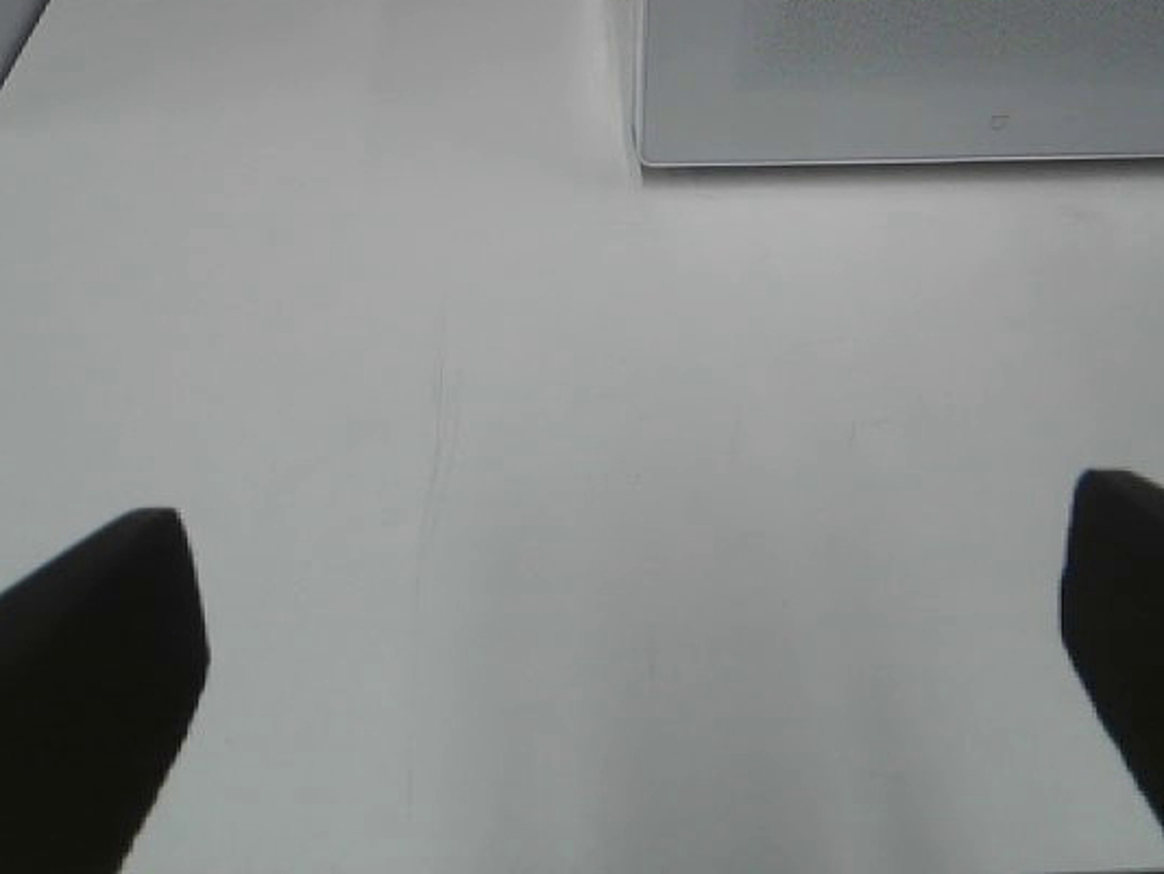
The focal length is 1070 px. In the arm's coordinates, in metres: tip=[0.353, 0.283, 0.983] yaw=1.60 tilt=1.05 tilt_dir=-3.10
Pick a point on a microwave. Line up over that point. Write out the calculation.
Microwave: pixel (971, 5)
Spot straight below the gripper: below the picture
Error right in the picture ~ 0.142 m
Error up in the picture ~ 0.341 m
Picture right, in the arm's axes = (cos(yaw), sin(yaw)) = (cos(1.60), sin(1.60)) = (-0.029, 1.000)
Picture up, in the arm's axes = (-sin(yaw), cos(yaw)) = (-1.000, -0.029)
Move = error right * picture right + error up * picture up = 0.142 * (-0.029, 1.000) + 0.341 * (-1.000, -0.029) = (-0.345, 0.132) m
New position = tip + move = (0.353, 0.283) + (-0.345, 0.132) = (0.008, 0.415) m
Distance to move = sqrt((-0.345)**2 + 0.132**2) = 0.369 m
Lined up already (within 0.02 m)? 0.369 >= 0.02, so no
